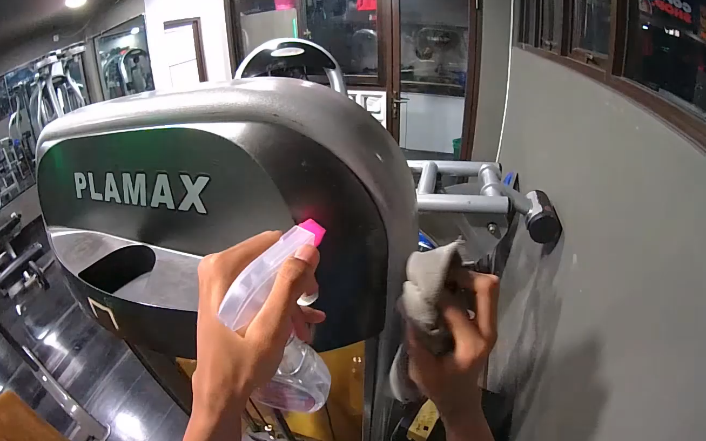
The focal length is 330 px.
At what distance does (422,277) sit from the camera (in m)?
0.238

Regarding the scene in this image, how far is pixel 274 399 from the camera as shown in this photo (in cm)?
25.7

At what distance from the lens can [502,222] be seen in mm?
884

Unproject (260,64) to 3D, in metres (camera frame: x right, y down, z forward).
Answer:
(-0.478, -0.813, 1.538)

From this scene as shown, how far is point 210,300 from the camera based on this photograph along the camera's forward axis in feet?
0.595

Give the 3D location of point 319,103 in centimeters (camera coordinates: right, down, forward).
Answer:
(-2.5, -8.8, 23.7)

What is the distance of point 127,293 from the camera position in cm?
28.5

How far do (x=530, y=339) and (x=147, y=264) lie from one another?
111.4 centimetres

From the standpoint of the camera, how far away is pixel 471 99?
86.15 inches

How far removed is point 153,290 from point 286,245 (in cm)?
19.2

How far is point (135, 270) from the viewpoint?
31.3 centimetres

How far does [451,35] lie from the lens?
3536 millimetres

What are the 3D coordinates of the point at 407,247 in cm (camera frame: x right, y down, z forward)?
(4.9, 2.4, 29.7)

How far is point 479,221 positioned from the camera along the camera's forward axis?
92.3cm
